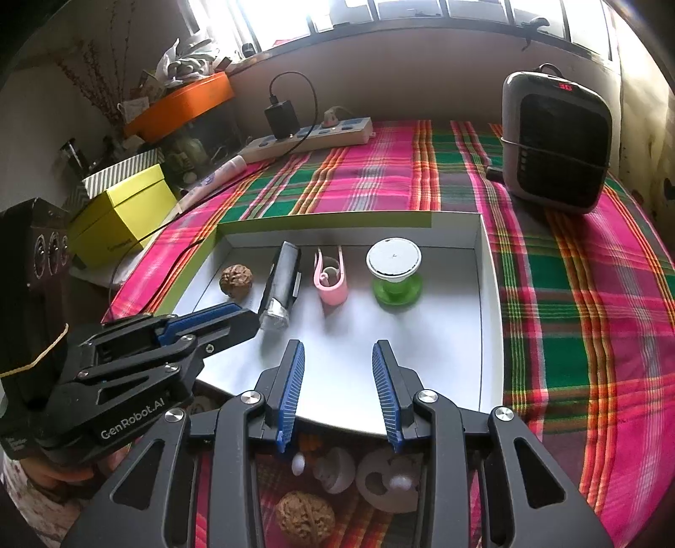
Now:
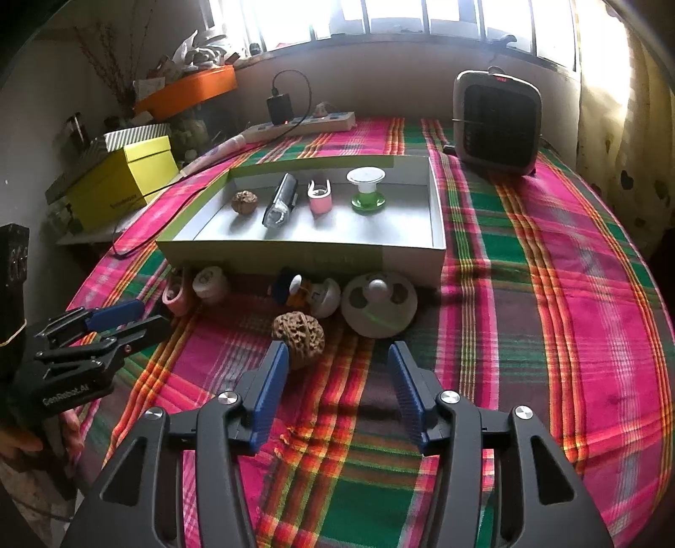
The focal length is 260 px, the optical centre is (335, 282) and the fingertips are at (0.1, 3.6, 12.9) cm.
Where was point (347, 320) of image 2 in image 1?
[363, 495]
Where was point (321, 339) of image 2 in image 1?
[330, 525]
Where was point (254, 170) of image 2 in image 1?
[247, 226]
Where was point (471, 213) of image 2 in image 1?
[531, 297]
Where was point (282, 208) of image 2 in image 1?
[278, 313]
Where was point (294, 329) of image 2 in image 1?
[298, 524]
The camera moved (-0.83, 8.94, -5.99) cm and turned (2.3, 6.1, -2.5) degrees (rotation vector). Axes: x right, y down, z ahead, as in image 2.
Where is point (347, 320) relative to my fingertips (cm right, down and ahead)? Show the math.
Match in image 1: (363, 495)
Lens distortion: too large to triangulate
Estimated depth ≈ 15.1 cm
Right of the camera = (x - centre x) × depth / focal length = (347 - 335) × 15.1 / 260 = 0.7 cm
Down from the camera = (y - centre y) × depth / focal length = (320 - 282) × 15.1 / 260 = 2.2 cm
From the fingertips = (right, down, depth) - fingertips = (0.7, 2.2, 15.1) - (0.1, 3.6, 12.9) = (0.6, -1.4, 2.2) cm
Is that point where the fingertips would close? no
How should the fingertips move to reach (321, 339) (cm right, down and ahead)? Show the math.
Match in image 1: (330, 525)
Lens distortion: too large to triangulate
Estimated depth ≈ 13.9 cm
Right of the camera = (x - centre x) × depth / focal length = (321 - 335) × 13.9 / 260 = -0.7 cm
Down from the camera = (y - centre y) × depth / focal length = (339 - 282) × 13.9 / 260 = 3.0 cm
From the fingertips = (right, down, depth) - fingertips = (-0.7, 3.0, 13.9) - (0.1, 3.6, 12.9) = (-0.8, -0.6, 1.0) cm
Is that point where the fingertips would close? maybe
